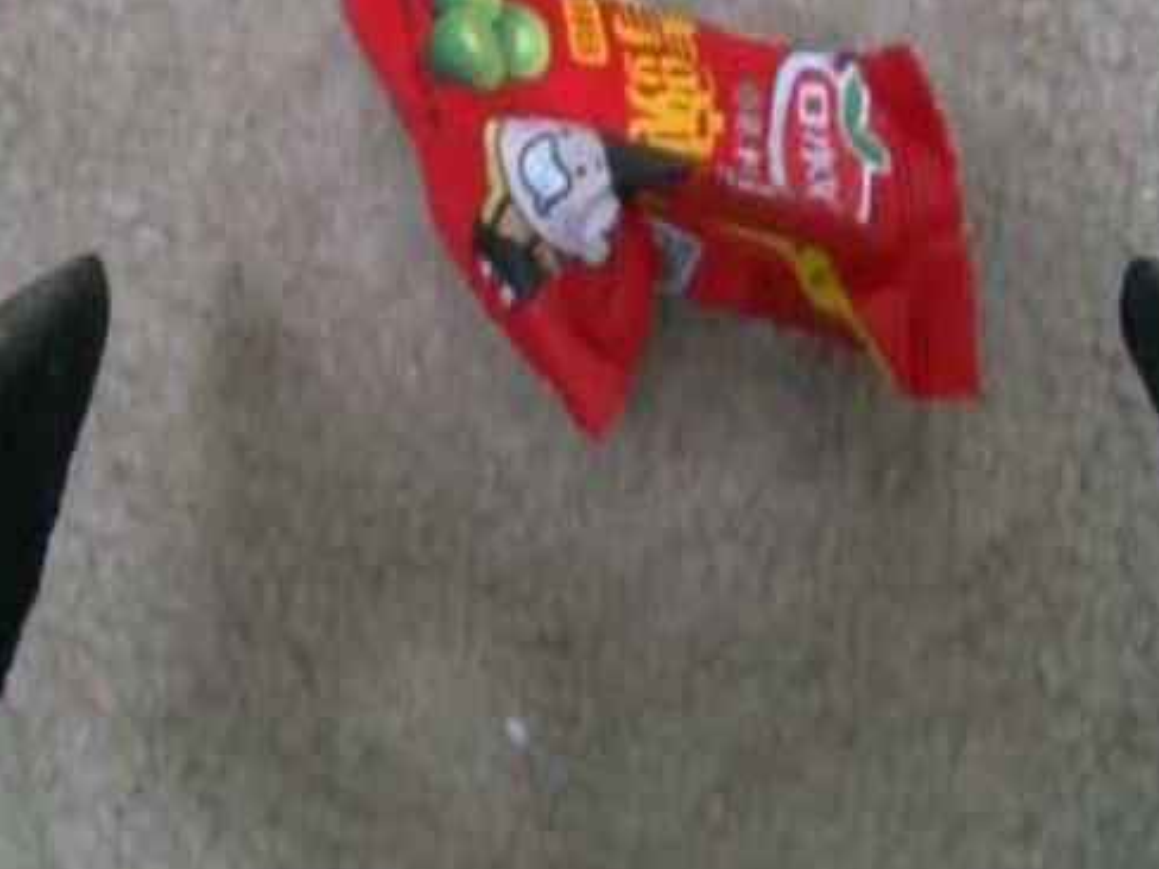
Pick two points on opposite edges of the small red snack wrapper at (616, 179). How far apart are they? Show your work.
True span ≈ 6.5 cm
Endpoints: (429, 199), (953, 145)
Span in pixels = sqrt((953 - 429)^2 + (199 - 145)^2) = 527 px
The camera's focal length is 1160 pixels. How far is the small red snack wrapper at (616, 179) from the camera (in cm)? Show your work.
Depth = focal length * true span / span in pixels = 1160 * 6.5 / 527 = 14.3 cm
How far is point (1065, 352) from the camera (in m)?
0.152
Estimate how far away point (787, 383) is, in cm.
15.1
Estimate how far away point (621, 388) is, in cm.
13.2
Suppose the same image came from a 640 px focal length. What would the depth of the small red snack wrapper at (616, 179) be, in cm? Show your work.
Depth = focal length * true span / span in pixels = 640 * 6.5 / 527 = 7.9 cm
